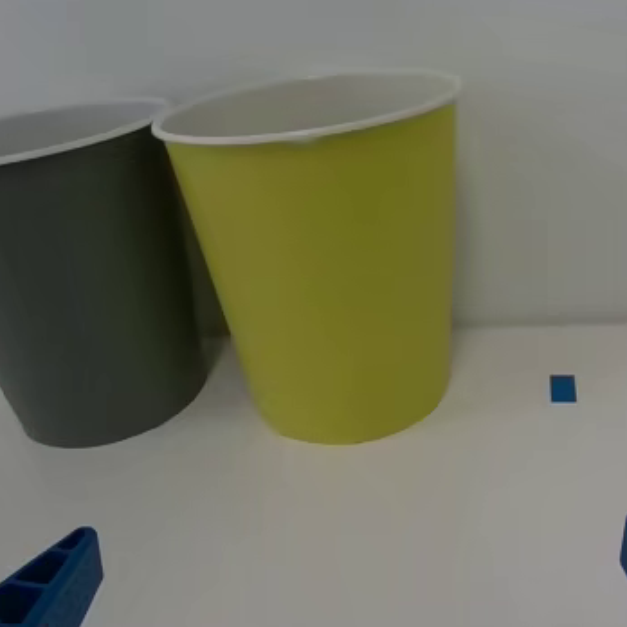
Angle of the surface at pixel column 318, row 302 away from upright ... 6°
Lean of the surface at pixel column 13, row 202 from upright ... 8°
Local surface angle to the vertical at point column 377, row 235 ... 8°
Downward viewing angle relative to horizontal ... 26°
